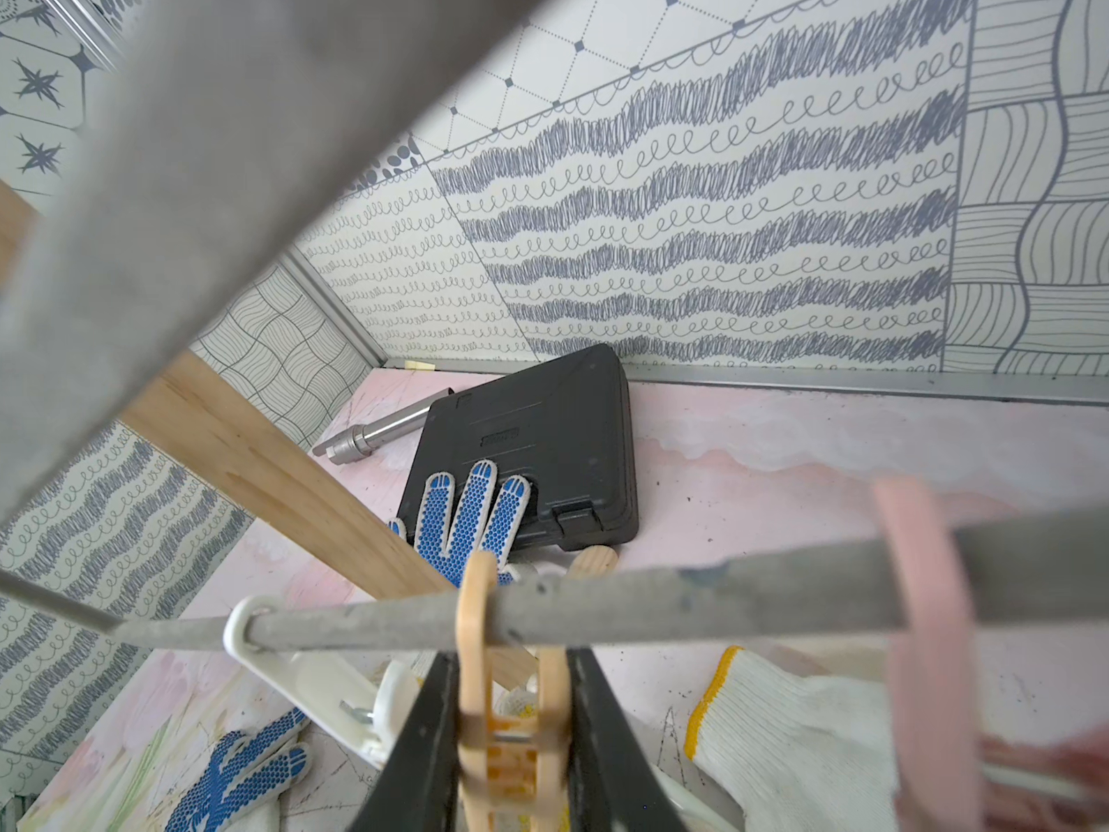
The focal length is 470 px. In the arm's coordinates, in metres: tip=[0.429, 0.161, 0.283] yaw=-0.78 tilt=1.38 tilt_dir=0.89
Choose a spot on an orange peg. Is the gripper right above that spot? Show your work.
Orange peg: pixel (469, 617)
Spot straight below the gripper: (509, 671)
Error right in the picture ≈ 0.008 m (as if seen from straight overhead; perspective puts the point's pixel left of the landing spot)
Error up in the picture ≈ -0.005 m (as if seen from straight overhead; perspective puts the point's pixel above the landing spot)
Picture right, in the arm's axes = (cos(yaw), sin(yaw)) = (cos(-0.78), sin(-0.78)) = (0.711, -0.703)
Picture up, in the arm's axes = (-sin(yaw), cos(yaw)) = (0.703, 0.711)
Move = error right × picture right + error up × picture up = 0.008 × (0.711, -0.703) + (-0.005) × (0.703, 0.711) = (0.002, -0.009) m
Goal = tip + move = (0.429, 0.161) + (0.002, -0.009) = (0.431, 0.152) m
Distance to move = √(0.002² + (-0.009)²) = 0.009 m
Lined up (within 0.02 m)? 0.009 < 0.02, so yes
